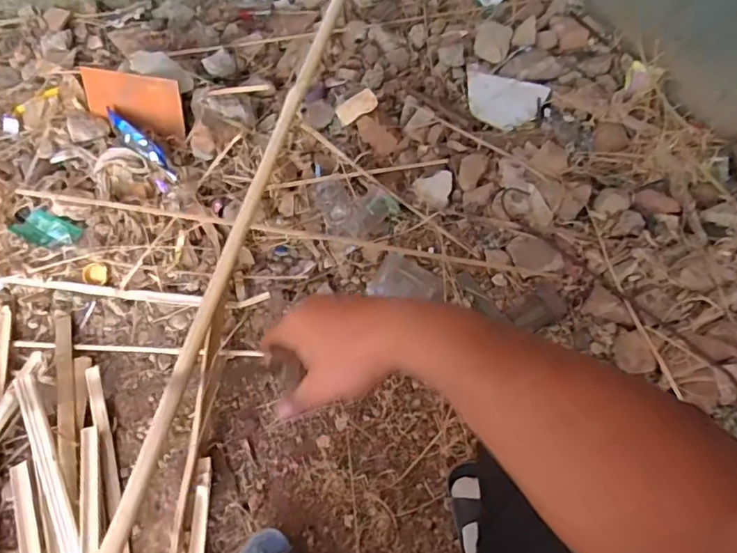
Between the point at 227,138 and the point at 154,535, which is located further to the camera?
the point at 227,138

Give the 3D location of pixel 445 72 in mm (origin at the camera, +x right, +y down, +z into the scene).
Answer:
(162, -427, 1100)

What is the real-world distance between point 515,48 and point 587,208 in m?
0.431

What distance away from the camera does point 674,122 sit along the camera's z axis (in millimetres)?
993

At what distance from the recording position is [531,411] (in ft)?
1.022

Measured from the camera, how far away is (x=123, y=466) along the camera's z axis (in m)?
0.780

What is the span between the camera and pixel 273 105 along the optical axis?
1050 mm

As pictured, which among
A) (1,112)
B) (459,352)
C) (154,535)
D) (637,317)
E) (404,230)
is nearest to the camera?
(459,352)

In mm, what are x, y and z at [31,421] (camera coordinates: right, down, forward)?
(-487, 210, 763)

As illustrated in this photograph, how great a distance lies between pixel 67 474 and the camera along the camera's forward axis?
75.7 centimetres

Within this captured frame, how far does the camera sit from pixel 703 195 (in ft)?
3.034

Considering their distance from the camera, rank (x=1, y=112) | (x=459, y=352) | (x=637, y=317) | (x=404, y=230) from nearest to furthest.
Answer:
(x=459, y=352) < (x=637, y=317) < (x=404, y=230) < (x=1, y=112)

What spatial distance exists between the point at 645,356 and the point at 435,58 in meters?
0.712

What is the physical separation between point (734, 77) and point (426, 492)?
89.1 centimetres

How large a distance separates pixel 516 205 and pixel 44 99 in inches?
37.09

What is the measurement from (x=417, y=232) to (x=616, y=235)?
332 mm

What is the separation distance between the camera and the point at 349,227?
0.912 meters

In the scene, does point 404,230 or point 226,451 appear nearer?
point 226,451

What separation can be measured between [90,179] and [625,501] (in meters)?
0.964

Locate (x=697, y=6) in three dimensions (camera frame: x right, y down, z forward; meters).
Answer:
(0.619, -0.507, 0.988)

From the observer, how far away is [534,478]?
0.317 meters

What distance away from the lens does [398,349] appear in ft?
1.165

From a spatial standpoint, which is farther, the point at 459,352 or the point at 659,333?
the point at 659,333
